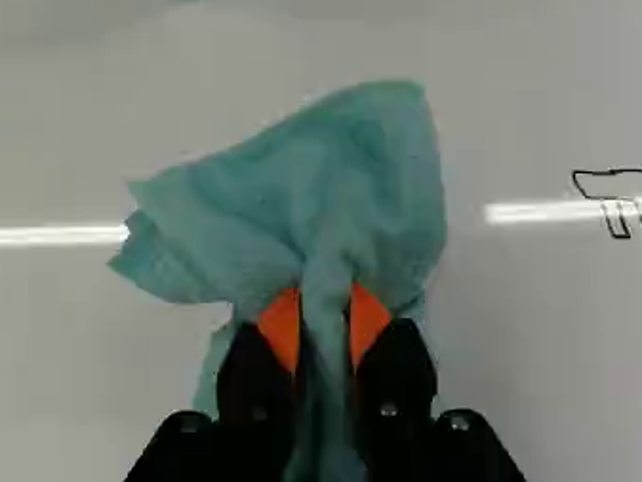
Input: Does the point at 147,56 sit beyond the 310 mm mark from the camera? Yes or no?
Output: yes
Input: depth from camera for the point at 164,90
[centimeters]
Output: 37.9
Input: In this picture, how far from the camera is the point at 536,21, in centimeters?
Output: 37.5
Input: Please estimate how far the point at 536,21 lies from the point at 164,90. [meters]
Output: 0.318
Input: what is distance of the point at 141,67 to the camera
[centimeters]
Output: 39.0
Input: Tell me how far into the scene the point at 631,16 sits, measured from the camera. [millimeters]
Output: 370
